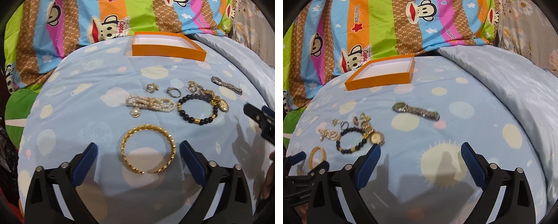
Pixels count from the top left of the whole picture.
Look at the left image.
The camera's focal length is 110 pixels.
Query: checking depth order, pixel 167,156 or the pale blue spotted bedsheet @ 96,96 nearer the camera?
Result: pixel 167,156
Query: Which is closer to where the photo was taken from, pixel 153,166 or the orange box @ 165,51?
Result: pixel 153,166
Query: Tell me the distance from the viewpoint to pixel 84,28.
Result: roughly 344 mm
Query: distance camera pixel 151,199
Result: roughly 80 mm
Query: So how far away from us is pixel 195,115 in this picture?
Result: roughly 134 mm
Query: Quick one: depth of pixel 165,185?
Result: roughly 88 mm
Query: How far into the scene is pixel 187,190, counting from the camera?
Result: roughly 81 mm
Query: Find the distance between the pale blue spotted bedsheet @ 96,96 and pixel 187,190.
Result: roughly 184 mm
